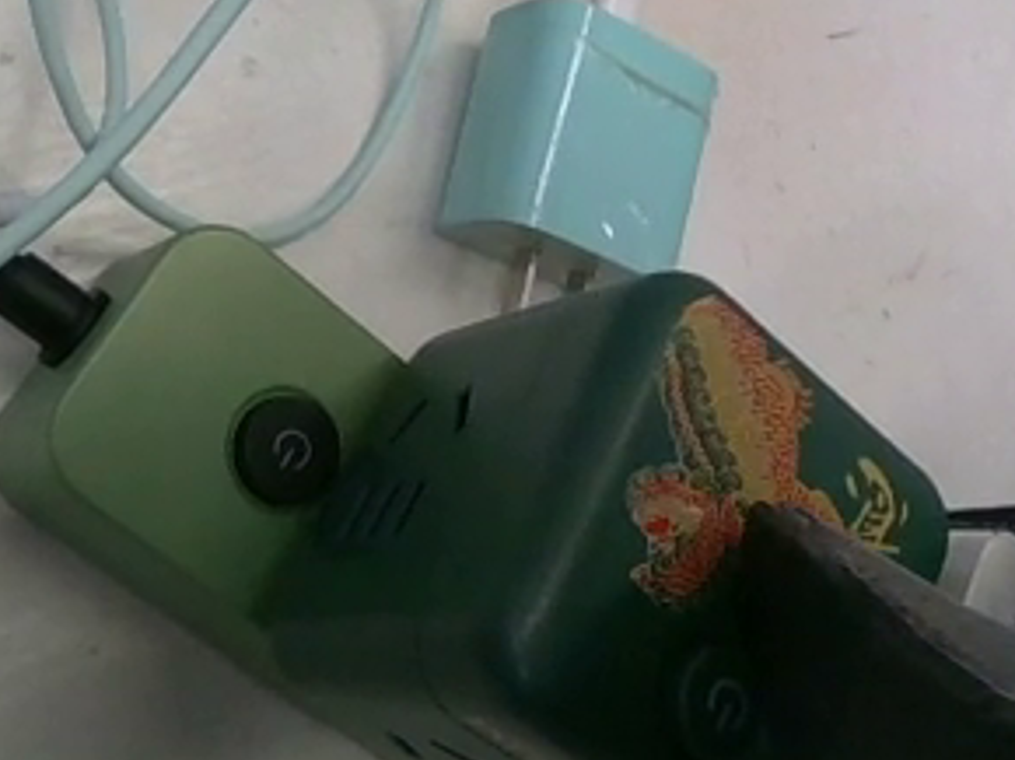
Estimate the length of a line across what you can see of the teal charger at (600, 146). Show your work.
True size ≈ 4.2 cm
Edges: (468, 112), (695, 172)
Size in the image = √((695 - 468)² + (172 - 112)²) = 235 px
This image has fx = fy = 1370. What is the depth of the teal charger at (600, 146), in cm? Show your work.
Distance from the camera = focal length · true size / size in the image = 1370 · 4.2 / 235 = 24.5 cm
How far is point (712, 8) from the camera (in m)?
0.298
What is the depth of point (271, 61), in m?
0.235
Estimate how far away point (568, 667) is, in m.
0.134
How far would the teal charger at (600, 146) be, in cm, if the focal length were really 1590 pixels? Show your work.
Distance from the camera = focal length · true size / size in the image = 1590 · 4.2 / 235 = 28.4 cm
